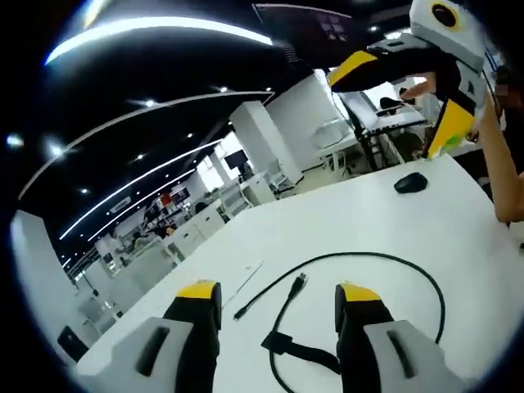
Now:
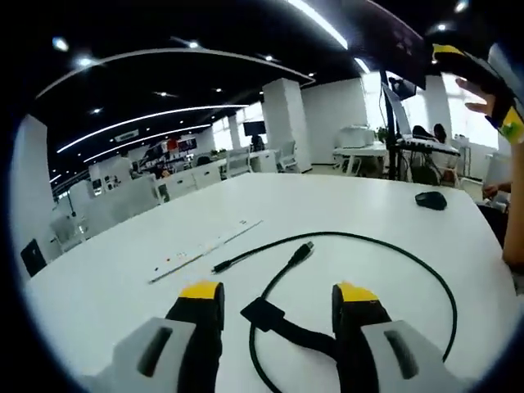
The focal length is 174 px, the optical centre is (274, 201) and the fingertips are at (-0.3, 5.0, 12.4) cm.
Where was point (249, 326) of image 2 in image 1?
[268, 353]
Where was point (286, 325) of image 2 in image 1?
[294, 347]
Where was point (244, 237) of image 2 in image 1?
[251, 281]
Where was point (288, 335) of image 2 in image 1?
[297, 353]
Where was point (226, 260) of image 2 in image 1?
[242, 307]
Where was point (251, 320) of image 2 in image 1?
[269, 348]
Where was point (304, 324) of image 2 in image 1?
[308, 343]
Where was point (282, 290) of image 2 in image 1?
[288, 320]
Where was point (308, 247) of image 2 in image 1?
[301, 279]
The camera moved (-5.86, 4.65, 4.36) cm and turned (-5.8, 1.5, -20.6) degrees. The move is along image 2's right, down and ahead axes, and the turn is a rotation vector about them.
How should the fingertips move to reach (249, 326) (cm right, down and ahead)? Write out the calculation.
In image 1: (268, 353)
Lens distortion: too large to triangulate
Depth by eye ≈ 15.6 cm
Right of the camera ≈ -2.8 cm
Down from the camera ≈ 13.9 cm
Offset = (right, down, depth) - fingertips = (-2.8, 13.9, 15.6) - (-0.3, 5.0, 12.4) = (-2.5, 8.9, 3.2) cm
Is that point where the fingertips would close? no
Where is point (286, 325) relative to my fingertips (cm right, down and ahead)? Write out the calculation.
In image 1: (294, 347)
Lens distortion: too large to triangulate
Depth by eye ≈ 15.1 cm
Right of the camera ≈ 1.3 cm
Down from the camera ≈ 13.2 cm
Offset = (right, down, depth) - fingertips = (1.3, 13.2, 15.1) - (-0.3, 5.0, 12.4) = (1.6, 8.2, 2.7) cm
Is that point where the fingertips would close? no
